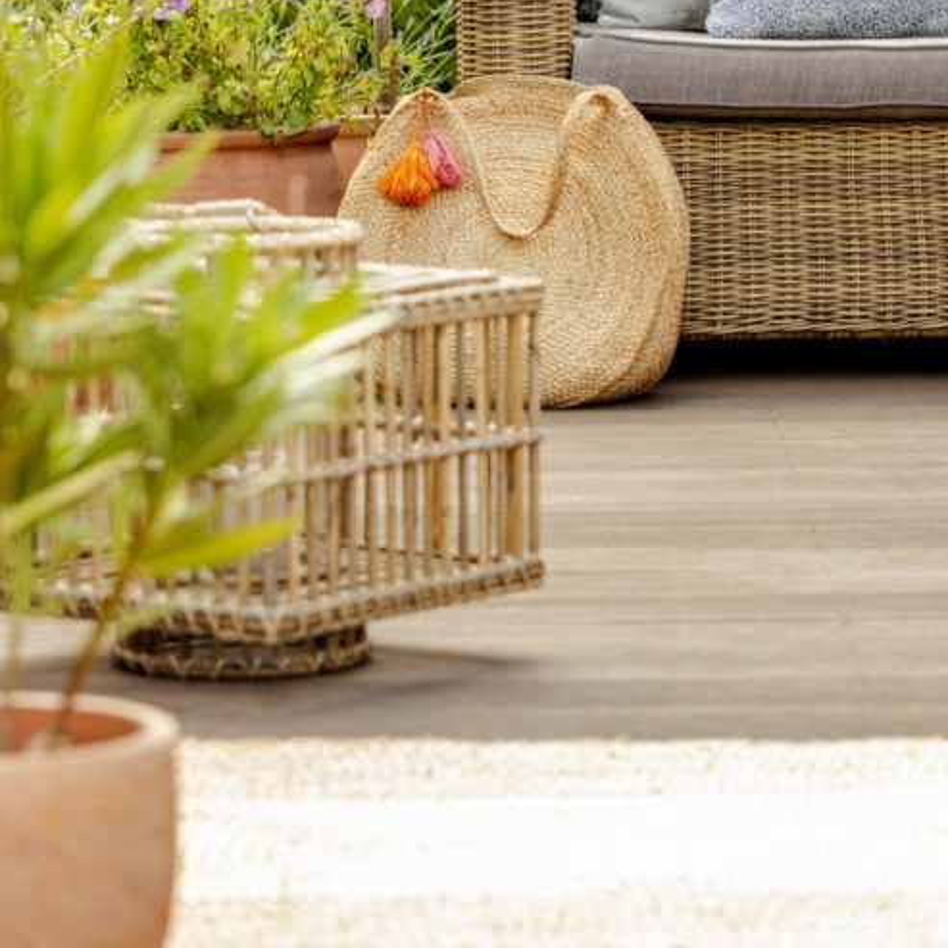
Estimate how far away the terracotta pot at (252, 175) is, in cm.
756.5
